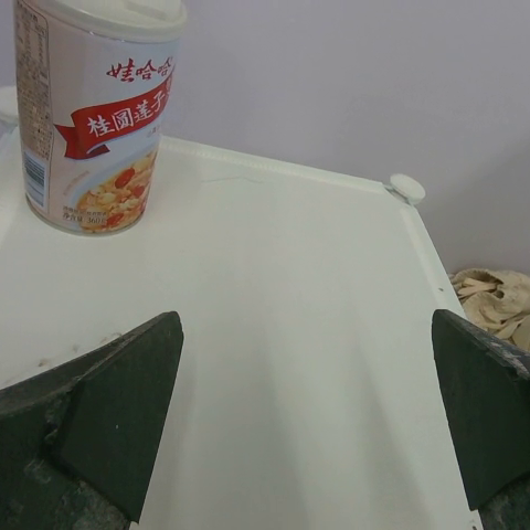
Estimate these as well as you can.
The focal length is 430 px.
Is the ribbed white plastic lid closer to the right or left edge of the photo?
left
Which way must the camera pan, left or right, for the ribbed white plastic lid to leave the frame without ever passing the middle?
right
